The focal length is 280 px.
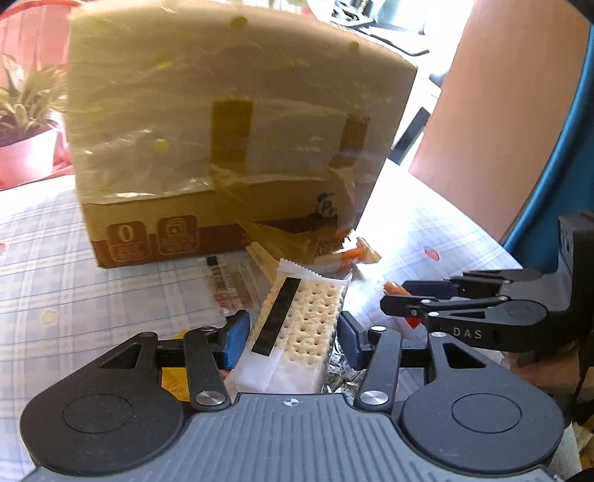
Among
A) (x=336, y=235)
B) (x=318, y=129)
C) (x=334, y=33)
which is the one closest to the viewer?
(x=334, y=33)

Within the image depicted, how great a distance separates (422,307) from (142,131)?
9.19 inches

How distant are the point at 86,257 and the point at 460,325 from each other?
31.9 centimetres

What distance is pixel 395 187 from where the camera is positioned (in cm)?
49.5

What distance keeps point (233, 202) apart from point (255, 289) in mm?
77

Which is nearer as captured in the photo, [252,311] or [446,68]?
[252,311]

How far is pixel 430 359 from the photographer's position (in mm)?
82

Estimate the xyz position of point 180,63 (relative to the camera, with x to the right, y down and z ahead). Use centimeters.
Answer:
(-6.8, -11.4, 12.9)

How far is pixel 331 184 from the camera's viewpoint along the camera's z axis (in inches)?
10.06

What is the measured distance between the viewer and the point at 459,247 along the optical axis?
1.260 ft

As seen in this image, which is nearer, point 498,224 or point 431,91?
point 498,224

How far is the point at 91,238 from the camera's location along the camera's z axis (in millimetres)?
184

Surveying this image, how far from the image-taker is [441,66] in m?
0.937

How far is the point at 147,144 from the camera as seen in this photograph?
0.157 meters

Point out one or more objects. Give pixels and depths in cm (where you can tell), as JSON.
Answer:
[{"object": "clear-wrapped cracker pack", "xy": [297, 326]}, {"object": "reddish barcode packet", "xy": [230, 282], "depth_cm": 23.8}]

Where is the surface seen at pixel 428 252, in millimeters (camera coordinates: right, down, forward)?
(188, 1, 350)

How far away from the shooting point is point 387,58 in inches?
7.08

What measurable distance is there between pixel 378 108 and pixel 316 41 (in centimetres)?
9.2
